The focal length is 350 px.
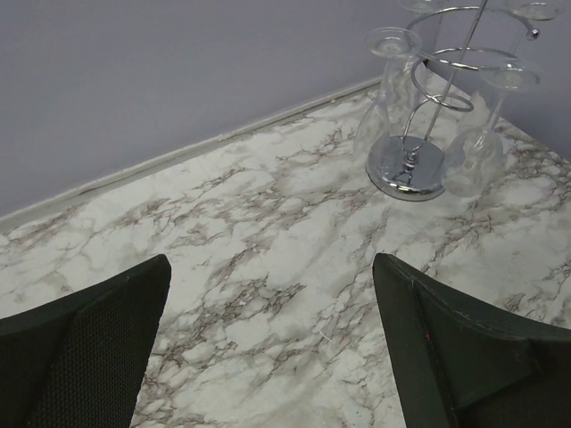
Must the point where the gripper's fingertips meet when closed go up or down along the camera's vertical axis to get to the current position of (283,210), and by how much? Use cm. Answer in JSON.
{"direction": "up", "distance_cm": 3.1}

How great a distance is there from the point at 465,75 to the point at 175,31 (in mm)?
638

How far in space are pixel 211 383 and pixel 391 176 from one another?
0.42 metres

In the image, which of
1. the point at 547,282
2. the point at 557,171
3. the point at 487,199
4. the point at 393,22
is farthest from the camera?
the point at 393,22

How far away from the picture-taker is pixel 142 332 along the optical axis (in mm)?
118

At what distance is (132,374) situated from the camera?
11.1 cm

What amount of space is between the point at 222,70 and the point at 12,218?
42.8 centimetres

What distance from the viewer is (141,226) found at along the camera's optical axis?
0.56m

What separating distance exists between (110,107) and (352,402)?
54.9 cm

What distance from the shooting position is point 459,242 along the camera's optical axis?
1.762 ft

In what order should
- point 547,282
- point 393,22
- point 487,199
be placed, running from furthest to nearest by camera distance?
point 393,22 → point 487,199 → point 547,282

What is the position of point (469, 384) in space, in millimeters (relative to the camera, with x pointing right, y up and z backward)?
(38, -35, -73)

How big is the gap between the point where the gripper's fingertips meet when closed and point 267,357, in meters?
0.33

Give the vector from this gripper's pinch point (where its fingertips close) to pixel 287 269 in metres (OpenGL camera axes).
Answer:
(0.006, -0.056, -0.363)

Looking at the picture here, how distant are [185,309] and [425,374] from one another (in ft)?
1.40

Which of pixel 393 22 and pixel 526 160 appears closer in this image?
pixel 526 160

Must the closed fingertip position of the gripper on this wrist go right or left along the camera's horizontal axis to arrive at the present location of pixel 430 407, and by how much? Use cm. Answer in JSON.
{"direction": "right", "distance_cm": 4.5}

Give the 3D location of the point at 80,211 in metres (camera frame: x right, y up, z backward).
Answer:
(-0.346, 0.012, -0.578)

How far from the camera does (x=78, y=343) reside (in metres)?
0.08

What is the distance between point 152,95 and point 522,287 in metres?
0.64

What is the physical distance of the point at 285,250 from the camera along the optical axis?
0.53 meters

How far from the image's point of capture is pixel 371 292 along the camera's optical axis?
19.27 inches

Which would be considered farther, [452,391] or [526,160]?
[526,160]

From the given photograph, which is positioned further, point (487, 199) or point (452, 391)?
point (487, 199)

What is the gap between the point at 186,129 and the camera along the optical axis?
652 millimetres

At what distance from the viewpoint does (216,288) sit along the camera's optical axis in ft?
1.62

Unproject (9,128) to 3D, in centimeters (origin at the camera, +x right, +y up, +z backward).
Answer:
(-39.8, 12.8, -49.3)
